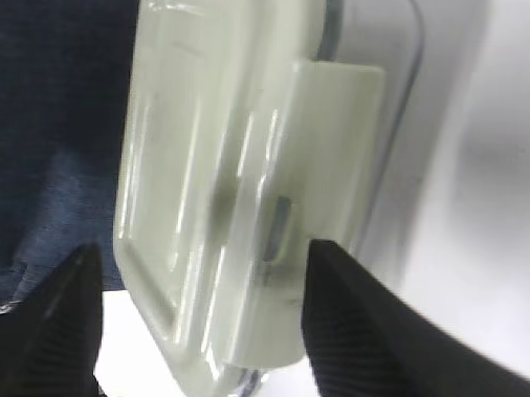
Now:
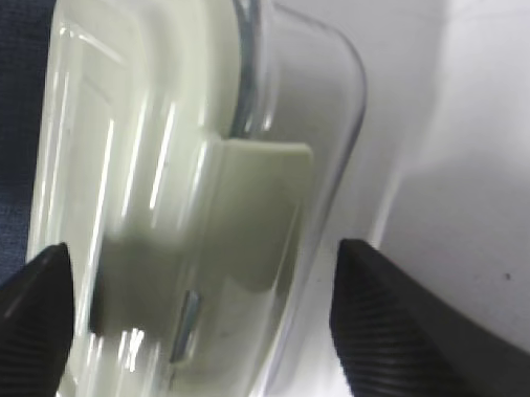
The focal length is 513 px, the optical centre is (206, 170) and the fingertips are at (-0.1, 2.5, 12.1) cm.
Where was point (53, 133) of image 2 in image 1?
[142, 98]
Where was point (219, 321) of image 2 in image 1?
[307, 220]
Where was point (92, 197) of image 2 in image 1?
[184, 141]
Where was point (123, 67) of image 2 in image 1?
[218, 21]
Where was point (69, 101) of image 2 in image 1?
[158, 66]
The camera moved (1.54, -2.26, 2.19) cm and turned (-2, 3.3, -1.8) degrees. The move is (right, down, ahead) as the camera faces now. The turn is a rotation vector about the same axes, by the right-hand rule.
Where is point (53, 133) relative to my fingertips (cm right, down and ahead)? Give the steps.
Match in image 1: (142, 98)
Lens distortion: small
Corrected for the turn = (142, 98) rotated by (2, -3.3, 1.8) degrees = (114, 76)
Parallax in x = 114 - 53 = 61 px
Pixels from centre = 114 - 206 = -92 px
Depth = (focal length * move right - pixels from centre * move ahead) / parallax = (513 * 1.54 - (-92) * 2.19) / 61 = (790.02 - (-201.48)) / 61 = 991.5 / 61 = 16.3 cm
Right of the camera = (x - centre x) * depth / focal length = (53 - 206) * 16.3 / 513 = -4.9 cm
Down from the camera = (y - centre y) * depth / focal length = (133 - 170) * 16.3 / 513 = -1.2 cm
From the fingertips = (right, down, depth) - fingertips = (-4.9, -1.2, 16.3) - (-0.1, 2.5, 12.1) = (-4.8, -3.7, 4.2) cm
Between the fingers? no
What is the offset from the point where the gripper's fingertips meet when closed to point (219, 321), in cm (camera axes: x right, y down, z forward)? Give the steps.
Match in image 1: (307, 220)
Lens distortion: small
Corrected for the turn = (307, 220) rotated by (2, -3.3, 1.8) degrees = (275, 204)
Parallax in y = 204 - 321 = -117 px
Pixels from centre = 204 - 170 = 34 px
Depth = (focal length * move down - pixels from centre * move ahead) / parallax = (513 * (-2.26) - 34 * 2.19) / (-117) = (-1159.38 - 74.46) / (-117) = -1233.84 / (-117) = 10.5 cm
Right of the camera = (x - centre x) * depth / focal length = (219 - 206) * 10.5 / 513 = 0.3 cm
Down from the camera = (y - centre y) * depth / focal length = (321 - 170) * 10.5 / 513 = 3.1 cm
From the fingertips = (right, down, depth) - fingertips = (0.3, 3.1, 10.5) - (-0.1, 2.5, 12.1) = (0.4, 0.6, -1.6) cm
Between the fingers? yes
